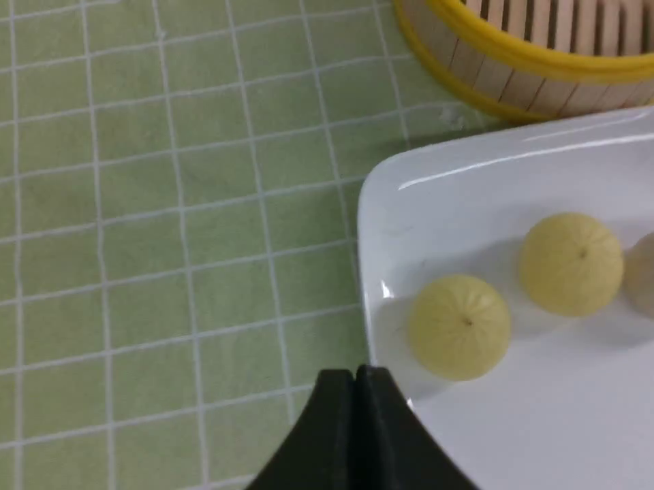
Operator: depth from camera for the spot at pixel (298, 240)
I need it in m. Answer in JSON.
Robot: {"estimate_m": 0.373}
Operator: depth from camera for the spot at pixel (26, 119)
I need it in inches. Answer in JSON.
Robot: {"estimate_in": 15.8}
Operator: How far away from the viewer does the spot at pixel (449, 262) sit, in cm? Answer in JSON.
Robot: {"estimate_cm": 35.8}
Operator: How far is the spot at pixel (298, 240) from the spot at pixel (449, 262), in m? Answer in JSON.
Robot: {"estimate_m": 0.091}
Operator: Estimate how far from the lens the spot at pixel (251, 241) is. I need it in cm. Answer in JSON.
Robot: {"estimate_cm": 37.4}
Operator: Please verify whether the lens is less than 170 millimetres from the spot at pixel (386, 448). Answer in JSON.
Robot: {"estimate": true}
